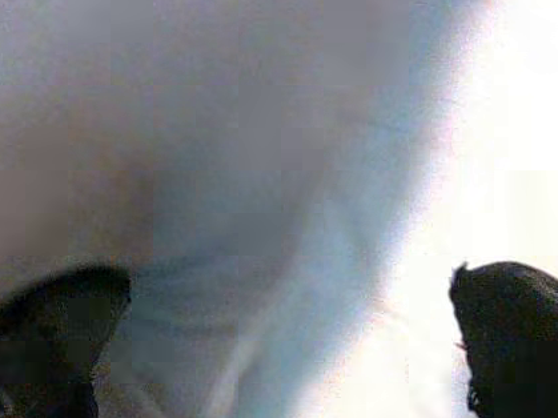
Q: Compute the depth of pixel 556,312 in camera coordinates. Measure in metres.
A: Approximately 0.080 m.
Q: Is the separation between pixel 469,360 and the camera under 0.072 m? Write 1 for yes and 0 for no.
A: 0
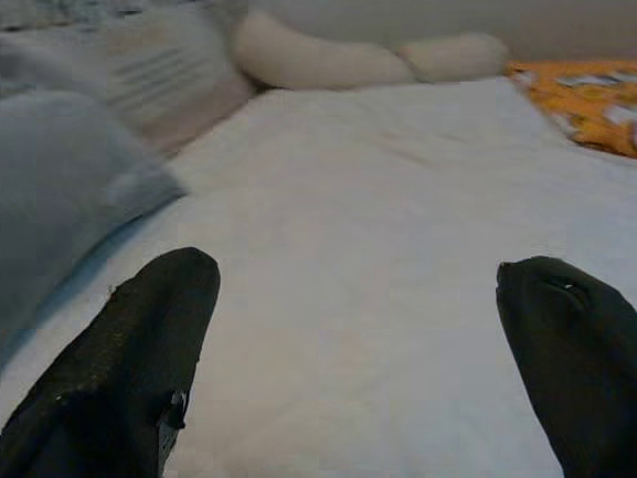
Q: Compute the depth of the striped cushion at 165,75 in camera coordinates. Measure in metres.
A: Approximately 0.922 m.
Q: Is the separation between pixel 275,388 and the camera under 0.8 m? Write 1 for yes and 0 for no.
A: 1
